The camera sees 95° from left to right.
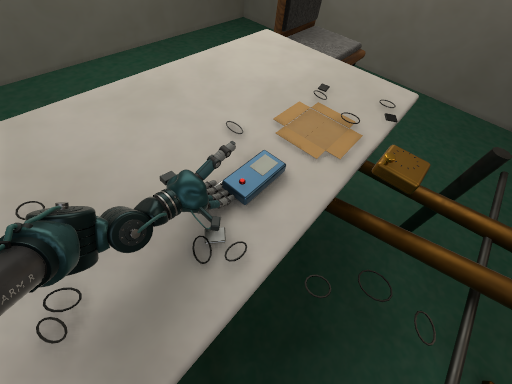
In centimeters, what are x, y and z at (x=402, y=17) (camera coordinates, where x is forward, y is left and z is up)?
(231.2, -144.6, 172.2)

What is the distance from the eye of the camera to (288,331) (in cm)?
108.6

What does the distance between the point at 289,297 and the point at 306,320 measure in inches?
4.93

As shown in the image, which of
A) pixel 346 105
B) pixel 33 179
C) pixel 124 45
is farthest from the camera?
pixel 124 45

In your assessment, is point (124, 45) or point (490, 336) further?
point (124, 45)

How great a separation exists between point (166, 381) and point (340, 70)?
1300 millimetres

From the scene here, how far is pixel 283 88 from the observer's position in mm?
990

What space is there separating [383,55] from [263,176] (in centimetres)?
281.4

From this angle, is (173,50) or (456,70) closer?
(456,70)

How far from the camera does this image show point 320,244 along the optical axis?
53.76 inches

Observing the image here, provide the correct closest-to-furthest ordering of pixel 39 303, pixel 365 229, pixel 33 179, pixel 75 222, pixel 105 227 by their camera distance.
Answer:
pixel 75 222 < pixel 105 227 < pixel 39 303 < pixel 33 179 < pixel 365 229

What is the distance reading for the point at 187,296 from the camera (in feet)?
1.561

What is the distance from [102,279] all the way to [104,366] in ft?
0.506

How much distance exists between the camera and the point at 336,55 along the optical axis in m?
1.592

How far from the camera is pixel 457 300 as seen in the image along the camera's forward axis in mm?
1241

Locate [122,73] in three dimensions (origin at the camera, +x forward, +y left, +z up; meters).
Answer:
(2.265, 1.291, 1.146)

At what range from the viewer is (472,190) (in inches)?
68.49

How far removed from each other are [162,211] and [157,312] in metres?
0.201

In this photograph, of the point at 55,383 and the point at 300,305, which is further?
the point at 300,305

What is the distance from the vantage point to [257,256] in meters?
0.539

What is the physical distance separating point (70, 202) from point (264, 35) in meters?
1.264

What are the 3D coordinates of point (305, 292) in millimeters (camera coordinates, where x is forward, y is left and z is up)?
(1197, -253, -513)

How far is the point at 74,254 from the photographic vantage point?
313mm
